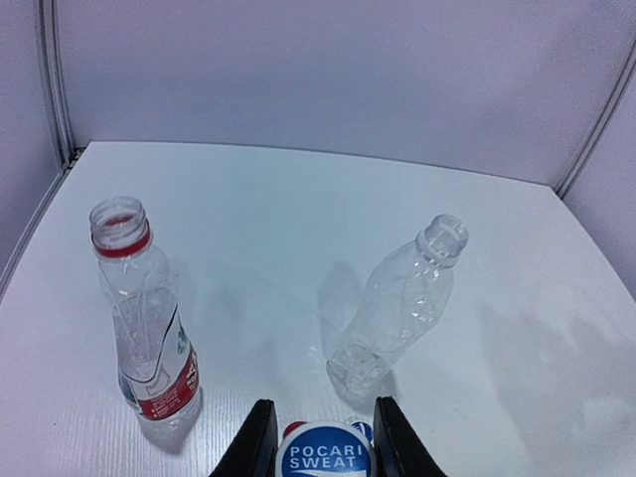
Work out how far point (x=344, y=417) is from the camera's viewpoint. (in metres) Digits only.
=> 0.30
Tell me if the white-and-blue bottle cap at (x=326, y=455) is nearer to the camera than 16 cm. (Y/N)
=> Y.
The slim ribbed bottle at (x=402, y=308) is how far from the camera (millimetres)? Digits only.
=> 234
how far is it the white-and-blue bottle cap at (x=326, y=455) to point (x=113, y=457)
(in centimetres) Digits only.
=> 27
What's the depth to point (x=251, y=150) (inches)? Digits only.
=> 24
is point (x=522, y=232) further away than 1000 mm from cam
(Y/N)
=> N.
